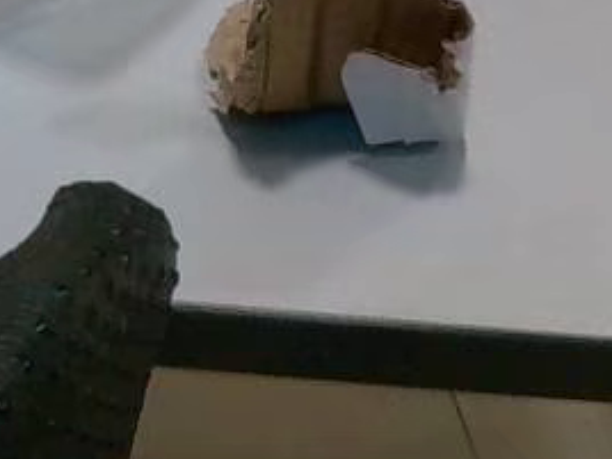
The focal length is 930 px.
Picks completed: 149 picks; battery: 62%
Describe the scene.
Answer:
A brown, rough-ended object lies on a white surface with a dark edge, with a pale angular scrap in front of it. A dark, textured gripper finger reaches in from the lower left. Beige flooring shows below the surface's edge.
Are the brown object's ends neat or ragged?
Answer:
Its ends are ragged.
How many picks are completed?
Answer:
149 picks are completed.
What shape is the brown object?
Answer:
Cylindrical
Is pixel (78, 67) nearer to the camera than the small torn paper scrap at (341, 46), or the other way round? Use a full sentence.
Answer:
Between pixel (78, 67) and the small torn paper scrap at (341, 46), the nearer to the camera turns out to be the small torn paper scrap at (341, 46).
